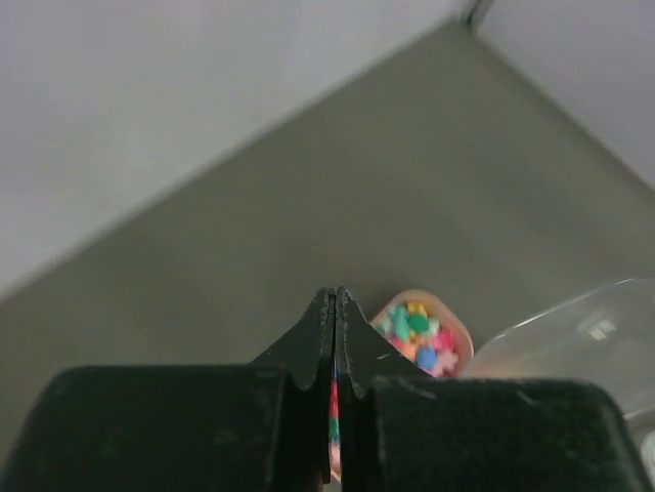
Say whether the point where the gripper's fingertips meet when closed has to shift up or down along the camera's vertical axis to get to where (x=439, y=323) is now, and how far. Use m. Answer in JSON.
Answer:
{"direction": "down", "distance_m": 0.064}

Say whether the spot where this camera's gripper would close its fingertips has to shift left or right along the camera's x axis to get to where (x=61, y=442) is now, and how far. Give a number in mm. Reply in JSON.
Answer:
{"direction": "left", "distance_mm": 22}

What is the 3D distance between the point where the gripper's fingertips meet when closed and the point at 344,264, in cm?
31.9

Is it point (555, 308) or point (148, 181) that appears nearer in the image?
point (148, 181)

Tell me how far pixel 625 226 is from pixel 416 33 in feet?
1.395

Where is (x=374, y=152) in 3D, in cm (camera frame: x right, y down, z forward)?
(5.6, -12.8, 54.4)

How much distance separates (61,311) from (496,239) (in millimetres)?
508

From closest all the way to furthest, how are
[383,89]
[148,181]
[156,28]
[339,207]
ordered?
[156,28]
[148,181]
[339,207]
[383,89]

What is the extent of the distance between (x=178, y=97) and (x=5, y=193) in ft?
0.490

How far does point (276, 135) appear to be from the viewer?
0.521 meters

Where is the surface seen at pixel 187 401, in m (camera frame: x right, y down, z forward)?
(-0.012, 0.013, 0.033)

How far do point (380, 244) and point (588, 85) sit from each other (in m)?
0.462

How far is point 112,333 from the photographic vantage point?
0.388 meters

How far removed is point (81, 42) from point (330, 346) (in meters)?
0.274

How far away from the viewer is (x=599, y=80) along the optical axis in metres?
0.623

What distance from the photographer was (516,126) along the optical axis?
62.2 centimetres

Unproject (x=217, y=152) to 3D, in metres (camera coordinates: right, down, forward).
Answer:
(-0.130, -0.107, 0.451)

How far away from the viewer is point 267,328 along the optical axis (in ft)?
1.378

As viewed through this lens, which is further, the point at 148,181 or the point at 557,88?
the point at 557,88

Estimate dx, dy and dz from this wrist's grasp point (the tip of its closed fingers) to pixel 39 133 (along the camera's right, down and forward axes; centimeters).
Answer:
(-20.5, -9.8, 12.6)

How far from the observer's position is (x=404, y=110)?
0.587 m

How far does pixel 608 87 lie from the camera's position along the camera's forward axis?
2.033 feet

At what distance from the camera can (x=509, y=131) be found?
2.017 feet

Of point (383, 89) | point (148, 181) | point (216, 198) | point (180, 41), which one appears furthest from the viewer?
point (383, 89)

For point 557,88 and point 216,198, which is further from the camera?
point 557,88

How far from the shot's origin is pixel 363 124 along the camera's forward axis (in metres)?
0.559

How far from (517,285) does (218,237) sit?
0.372 metres
